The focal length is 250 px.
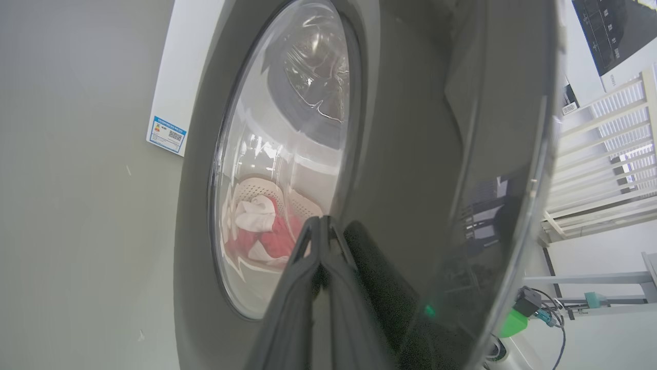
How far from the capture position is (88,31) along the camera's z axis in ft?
2.006

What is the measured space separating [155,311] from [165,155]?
1.294 ft

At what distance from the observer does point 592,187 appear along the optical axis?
1.939 metres

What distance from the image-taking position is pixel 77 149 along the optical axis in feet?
1.766

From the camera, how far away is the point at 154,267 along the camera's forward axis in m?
0.574

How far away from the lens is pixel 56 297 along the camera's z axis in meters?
0.447

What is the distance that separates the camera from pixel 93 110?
1.898ft

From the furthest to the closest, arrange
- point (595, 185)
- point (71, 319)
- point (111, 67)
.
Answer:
point (595, 185), point (111, 67), point (71, 319)

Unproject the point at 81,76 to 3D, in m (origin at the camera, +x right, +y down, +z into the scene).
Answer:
(-0.616, -0.300, 0.579)

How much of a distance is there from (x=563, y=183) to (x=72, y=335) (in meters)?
2.868

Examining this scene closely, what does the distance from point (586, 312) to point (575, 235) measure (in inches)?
61.80

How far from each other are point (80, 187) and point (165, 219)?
18.5cm

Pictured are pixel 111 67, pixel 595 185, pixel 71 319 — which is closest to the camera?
pixel 71 319

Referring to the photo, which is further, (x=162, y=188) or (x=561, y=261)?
(x=561, y=261)

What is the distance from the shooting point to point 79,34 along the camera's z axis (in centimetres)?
59.7

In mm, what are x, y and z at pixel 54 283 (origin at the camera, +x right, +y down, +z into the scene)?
(-535, 170, 451)

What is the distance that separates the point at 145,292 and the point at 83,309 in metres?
0.109

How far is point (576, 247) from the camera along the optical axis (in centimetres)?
219.0

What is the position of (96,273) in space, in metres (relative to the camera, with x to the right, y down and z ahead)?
(-0.490, 0.161, 0.501)

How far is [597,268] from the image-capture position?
197.4 centimetres

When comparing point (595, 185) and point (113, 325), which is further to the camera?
point (595, 185)

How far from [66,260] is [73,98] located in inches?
15.07

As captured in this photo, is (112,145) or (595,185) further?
(595,185)
